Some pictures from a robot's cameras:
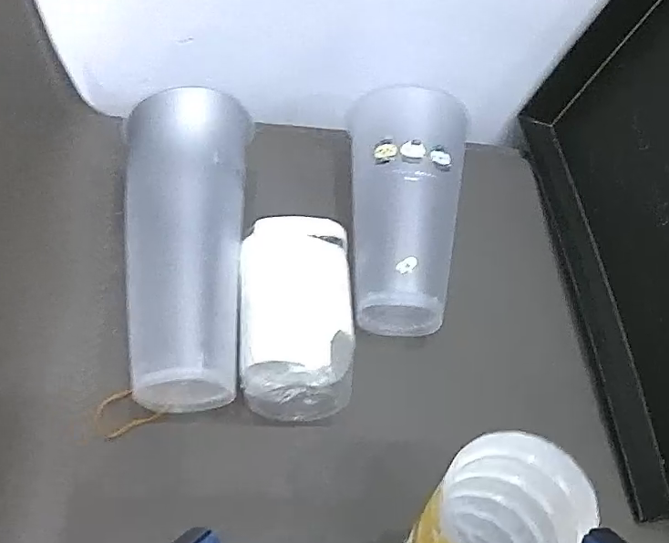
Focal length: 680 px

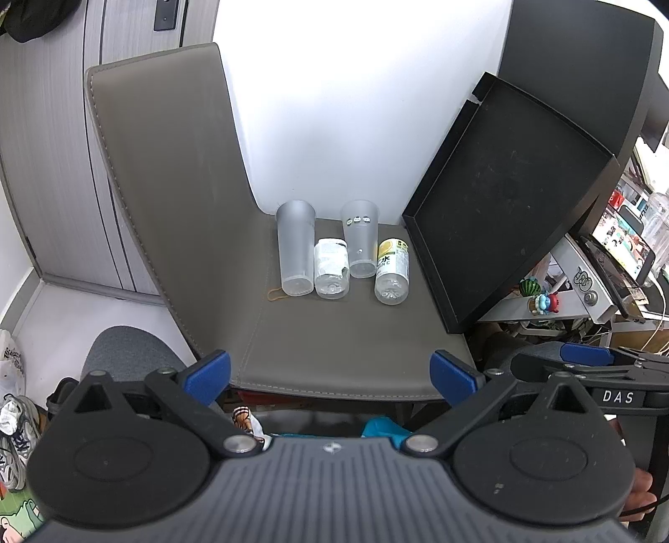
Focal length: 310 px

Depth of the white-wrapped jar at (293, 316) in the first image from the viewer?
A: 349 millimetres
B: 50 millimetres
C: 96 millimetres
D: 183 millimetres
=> A: 349 millimetres
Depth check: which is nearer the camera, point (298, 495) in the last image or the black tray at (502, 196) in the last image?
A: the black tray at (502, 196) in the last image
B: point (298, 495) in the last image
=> B: point (298, 495) in the last image
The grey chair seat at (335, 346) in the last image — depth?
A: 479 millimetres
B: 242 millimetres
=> A: 479 millimetres
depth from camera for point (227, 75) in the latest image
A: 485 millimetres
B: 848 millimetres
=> A: 485 millimetres
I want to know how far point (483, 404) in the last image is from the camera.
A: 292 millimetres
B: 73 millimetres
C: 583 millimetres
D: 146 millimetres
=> B: 73 millimetres
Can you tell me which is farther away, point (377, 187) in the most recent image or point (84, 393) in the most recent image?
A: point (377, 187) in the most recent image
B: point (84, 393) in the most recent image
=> A: point (377, 187) in the most recent image
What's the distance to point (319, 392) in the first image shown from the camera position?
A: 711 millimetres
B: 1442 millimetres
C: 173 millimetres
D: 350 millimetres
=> D: 350 millimetres
